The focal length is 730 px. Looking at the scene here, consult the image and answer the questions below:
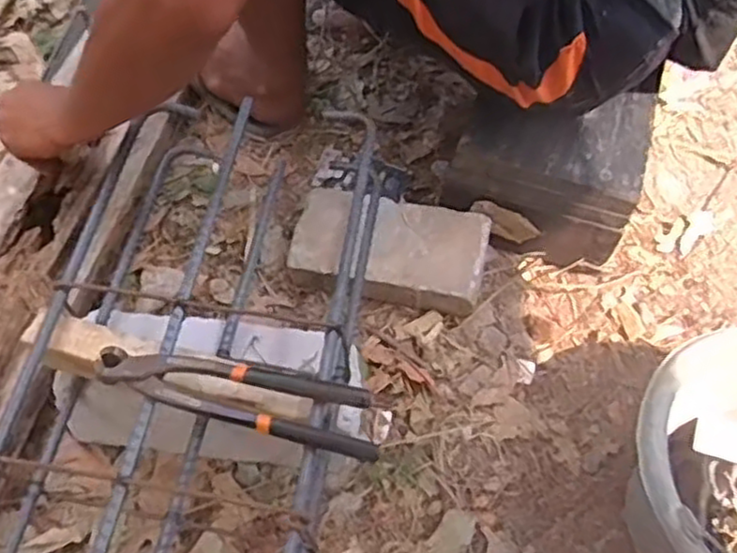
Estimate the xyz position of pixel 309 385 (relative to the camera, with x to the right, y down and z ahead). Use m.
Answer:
(-0.043, 0.080, 0.530)

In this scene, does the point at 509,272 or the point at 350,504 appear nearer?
the point at 350,504

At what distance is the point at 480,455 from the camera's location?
0.713 metres

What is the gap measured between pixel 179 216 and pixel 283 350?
0.253 meters

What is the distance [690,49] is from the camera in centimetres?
69.3

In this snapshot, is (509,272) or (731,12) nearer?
(731,12)

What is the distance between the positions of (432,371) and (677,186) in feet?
1.325

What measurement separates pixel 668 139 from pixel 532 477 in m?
0.491

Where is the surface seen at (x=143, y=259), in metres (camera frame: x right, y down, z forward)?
(-0.247, -0.019, 0.802)

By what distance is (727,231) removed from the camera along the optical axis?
86.6 centimetres

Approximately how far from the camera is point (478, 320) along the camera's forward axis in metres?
0.784

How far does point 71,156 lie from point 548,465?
1.978 feet

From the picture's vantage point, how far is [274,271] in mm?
804

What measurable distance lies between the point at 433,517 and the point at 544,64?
1.378 ft

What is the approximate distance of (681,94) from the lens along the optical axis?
0.969 metres

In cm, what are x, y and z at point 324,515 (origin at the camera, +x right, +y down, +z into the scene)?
(-4.1, 22.3, 68.1)

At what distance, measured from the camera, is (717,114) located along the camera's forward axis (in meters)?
0.961

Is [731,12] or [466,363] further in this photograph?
[466,363]

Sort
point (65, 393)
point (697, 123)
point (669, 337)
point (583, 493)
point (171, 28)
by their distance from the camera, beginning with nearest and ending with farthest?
point (171, 28) → point (65, 393) → point (583, 493) → point (669, 337) → point (697, 123)

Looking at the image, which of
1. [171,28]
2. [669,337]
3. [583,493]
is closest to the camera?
[171,28]

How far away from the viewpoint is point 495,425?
726 mm

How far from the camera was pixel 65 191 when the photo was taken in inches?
31.06

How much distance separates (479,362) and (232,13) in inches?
17.02
